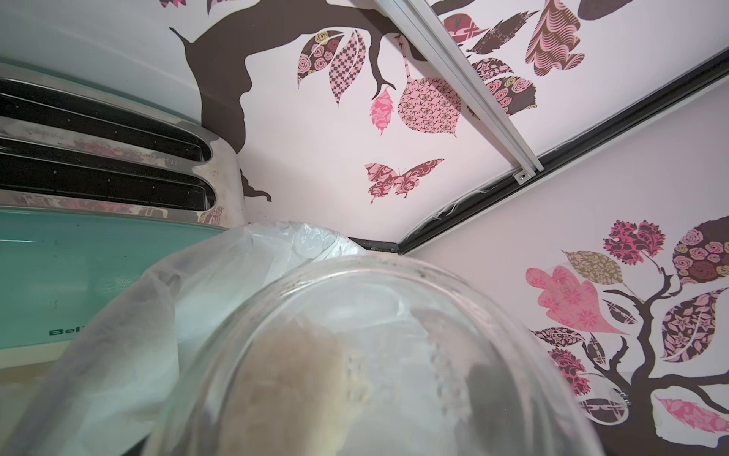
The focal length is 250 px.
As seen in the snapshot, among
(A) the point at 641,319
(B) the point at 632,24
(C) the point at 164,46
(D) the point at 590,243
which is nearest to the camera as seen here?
(C) the point at 164,46

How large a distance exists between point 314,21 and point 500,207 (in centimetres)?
62.4

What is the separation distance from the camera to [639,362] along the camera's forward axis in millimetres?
481

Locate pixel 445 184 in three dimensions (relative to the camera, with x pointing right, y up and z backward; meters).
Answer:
(0.202, 0.083, -0.651)

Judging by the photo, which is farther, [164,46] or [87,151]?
[164,46]

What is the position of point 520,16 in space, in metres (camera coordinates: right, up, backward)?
(0.187, 0.232, -0.308)

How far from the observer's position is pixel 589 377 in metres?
0.525

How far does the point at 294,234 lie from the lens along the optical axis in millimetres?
186

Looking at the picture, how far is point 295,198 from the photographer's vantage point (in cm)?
52.4

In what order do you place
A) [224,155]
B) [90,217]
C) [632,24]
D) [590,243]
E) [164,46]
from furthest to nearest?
1. [590,243]
2. [632,24]
3. [224,155]
4. [164,46]
5. [90,217]

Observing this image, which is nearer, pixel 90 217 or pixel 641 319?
pixel 90 217

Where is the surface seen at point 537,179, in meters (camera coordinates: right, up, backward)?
(0.425, 0.094, -0.634)

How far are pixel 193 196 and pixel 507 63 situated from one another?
433 millimetres

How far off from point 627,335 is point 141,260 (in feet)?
2.542

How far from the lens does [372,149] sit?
461 millimetres

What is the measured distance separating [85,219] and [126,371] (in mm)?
131

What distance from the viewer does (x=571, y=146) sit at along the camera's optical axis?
0.584m

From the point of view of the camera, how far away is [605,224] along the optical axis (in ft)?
1.782

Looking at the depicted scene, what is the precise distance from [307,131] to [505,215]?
22.20 inches

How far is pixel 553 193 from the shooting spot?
617 millimetres

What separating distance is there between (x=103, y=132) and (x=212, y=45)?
0.412 feet

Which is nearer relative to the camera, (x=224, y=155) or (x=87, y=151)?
(x=87, y=151)

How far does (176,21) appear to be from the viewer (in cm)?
23.2
